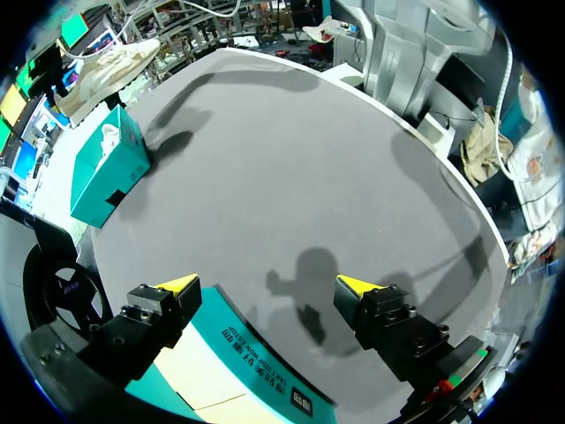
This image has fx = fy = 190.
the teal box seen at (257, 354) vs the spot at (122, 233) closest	the teal box seen at (257, 354)
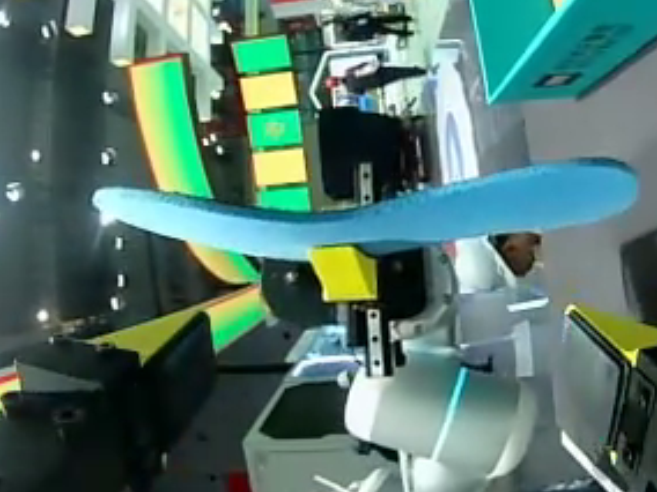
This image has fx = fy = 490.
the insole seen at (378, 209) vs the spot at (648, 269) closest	the insole seen at (378, 209)
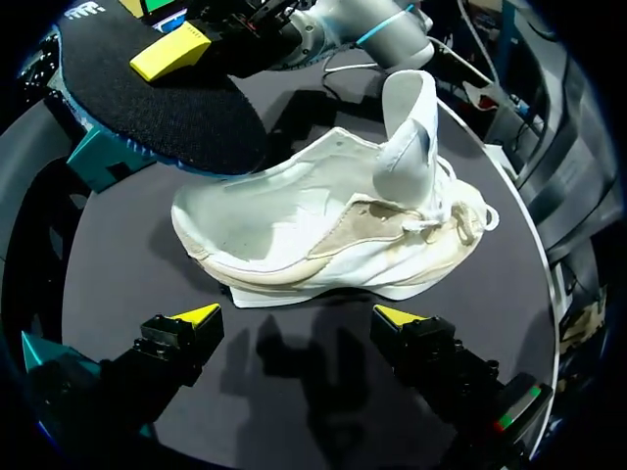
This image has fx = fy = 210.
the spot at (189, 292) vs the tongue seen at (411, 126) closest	the tongue seen at (411, 126)
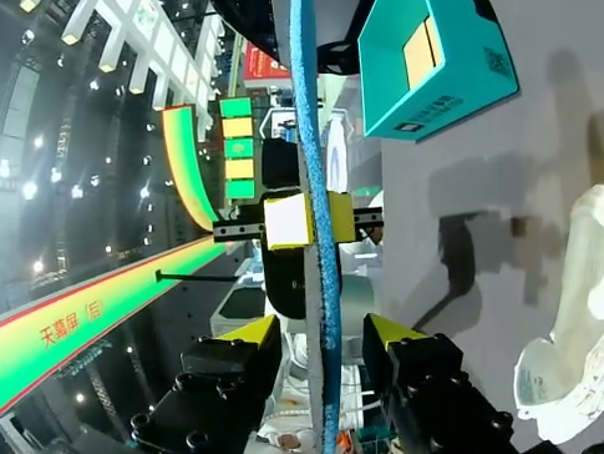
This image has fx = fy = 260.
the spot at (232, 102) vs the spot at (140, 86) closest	the spot at (140, 86)
